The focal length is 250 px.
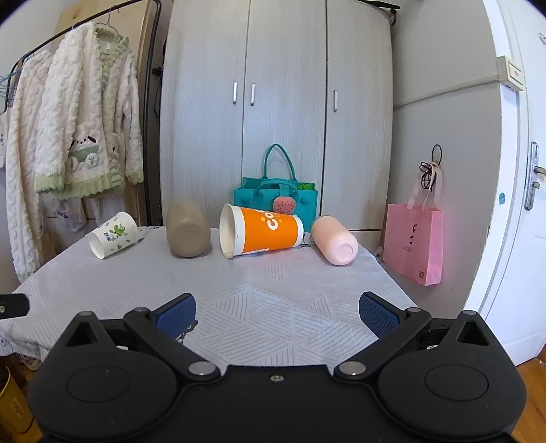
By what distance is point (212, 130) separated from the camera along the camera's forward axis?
3.159ft

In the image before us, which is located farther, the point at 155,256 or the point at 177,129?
the point at 177,129

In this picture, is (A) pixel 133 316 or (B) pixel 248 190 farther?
(B) pixel 248 190

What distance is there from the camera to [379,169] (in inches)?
44.84

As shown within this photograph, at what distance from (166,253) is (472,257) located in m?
0.830

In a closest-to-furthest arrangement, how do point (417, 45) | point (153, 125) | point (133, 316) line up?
1. point (133, 316)
2. point (417, 45)
3. point (153, 125)

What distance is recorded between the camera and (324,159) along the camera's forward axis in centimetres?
107.8

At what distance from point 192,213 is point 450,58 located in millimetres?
1014

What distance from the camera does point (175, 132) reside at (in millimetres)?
939

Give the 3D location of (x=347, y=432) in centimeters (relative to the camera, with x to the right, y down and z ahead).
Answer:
(1.4, 3.8, 3.7)

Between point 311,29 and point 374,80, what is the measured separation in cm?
39.0

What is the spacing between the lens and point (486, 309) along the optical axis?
24.96 inches

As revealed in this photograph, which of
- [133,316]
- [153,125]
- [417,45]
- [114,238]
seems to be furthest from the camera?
[153,125]

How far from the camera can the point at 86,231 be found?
1141 mm

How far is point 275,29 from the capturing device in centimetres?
83.8

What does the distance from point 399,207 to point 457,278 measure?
38.8 centimetres

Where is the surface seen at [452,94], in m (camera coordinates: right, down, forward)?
(0.639, -0.517, 0.636)

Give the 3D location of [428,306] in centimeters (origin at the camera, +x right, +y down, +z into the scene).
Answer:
(58.9, 26.3, 82.6)

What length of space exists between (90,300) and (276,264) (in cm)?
29.0

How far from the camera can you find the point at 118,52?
0.645 metres

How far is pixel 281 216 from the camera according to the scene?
1.480 feet

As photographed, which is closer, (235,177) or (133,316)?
(133,316)

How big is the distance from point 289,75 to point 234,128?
1.118 feet
